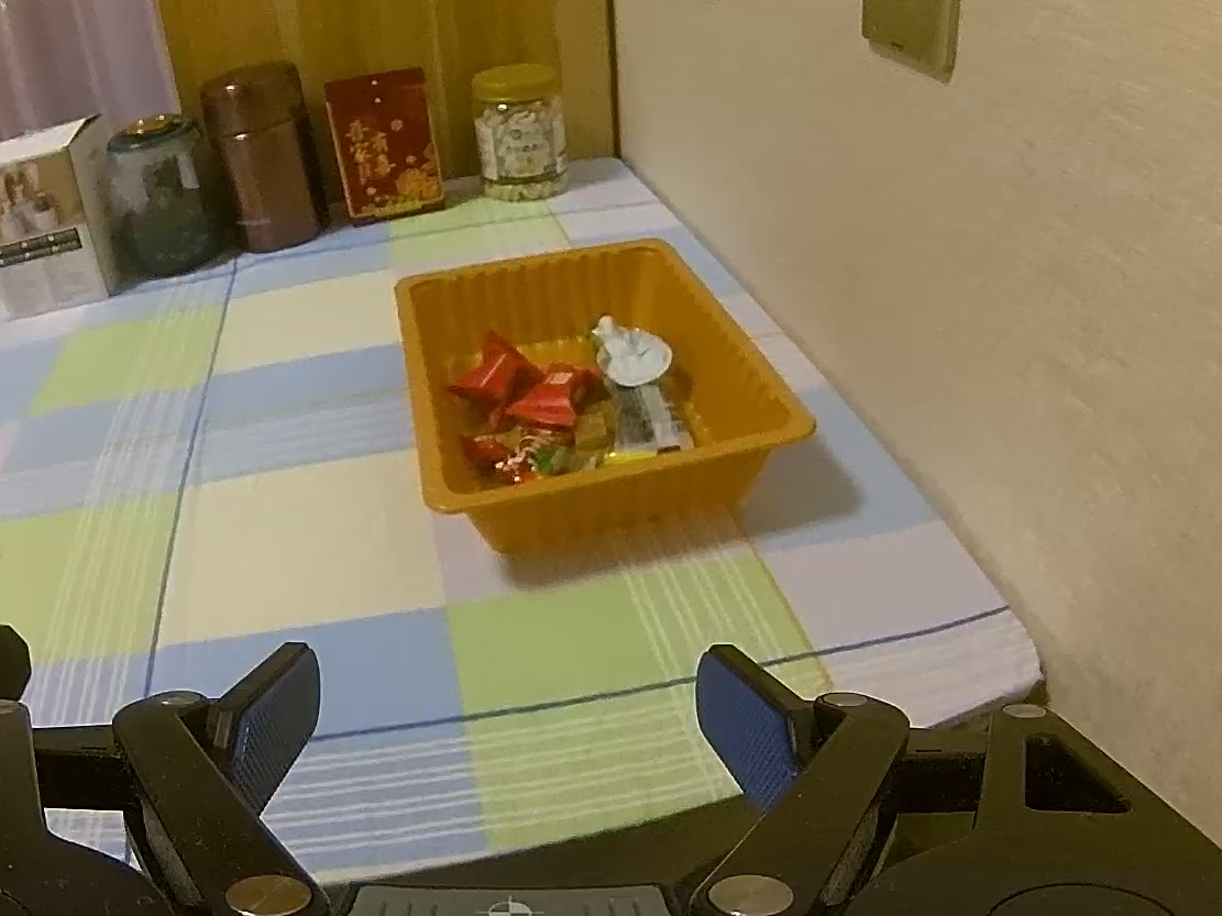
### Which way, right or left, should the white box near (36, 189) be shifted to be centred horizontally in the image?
right

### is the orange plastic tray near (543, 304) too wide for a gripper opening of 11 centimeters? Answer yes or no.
yes

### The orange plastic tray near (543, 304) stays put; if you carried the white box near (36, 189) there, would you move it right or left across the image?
right

